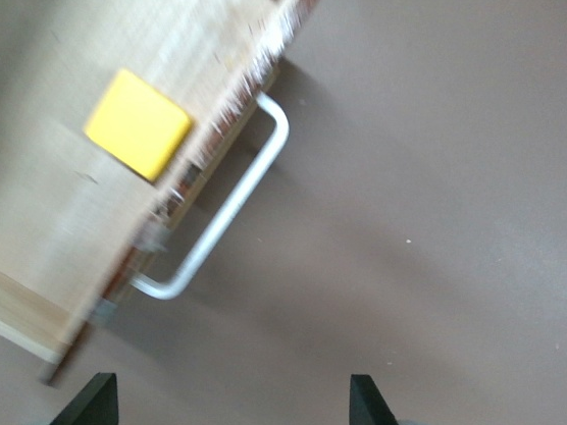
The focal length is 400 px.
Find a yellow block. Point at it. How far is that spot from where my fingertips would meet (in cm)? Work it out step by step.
Where the fingertips would meet: pixel (235, 388), depth ≈ 16.4 cm
Yellow block: pixel (137, 123), depth ≈ 25.0 cm
Forward = object depth − fingertip depth = 25.0 − 16.4 = 8.6 cm
Right of the fingertips ≈ -6.8 cm
Down from the fingertips ≈ -13.5 cm
Distance = √(forward² + right² + down²) = √(8.6² + (-6.8)² + (-13.5)²) = 17.4 cm
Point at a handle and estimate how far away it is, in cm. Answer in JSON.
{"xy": [227, 208], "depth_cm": 28.6}
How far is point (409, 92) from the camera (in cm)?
40.1
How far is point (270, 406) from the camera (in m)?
0.477
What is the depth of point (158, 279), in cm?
44.4
